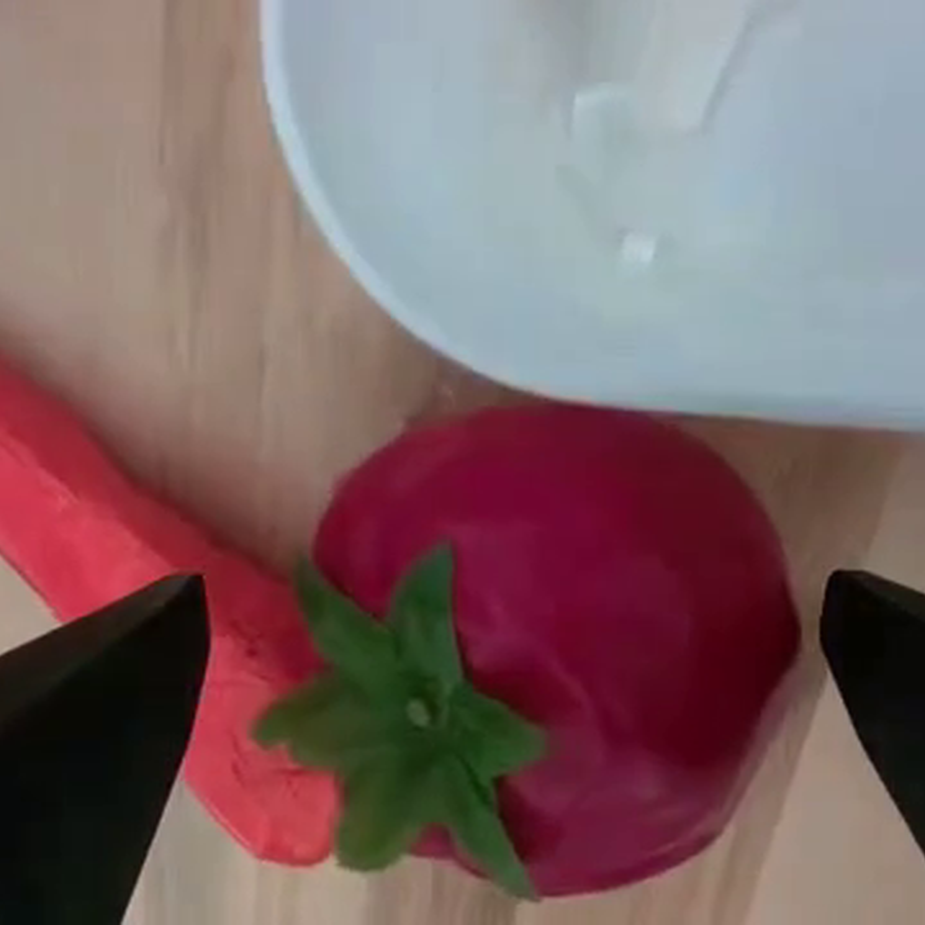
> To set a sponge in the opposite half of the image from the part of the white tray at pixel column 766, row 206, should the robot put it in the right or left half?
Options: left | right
left
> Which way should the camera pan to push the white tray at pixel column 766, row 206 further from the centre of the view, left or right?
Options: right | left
left
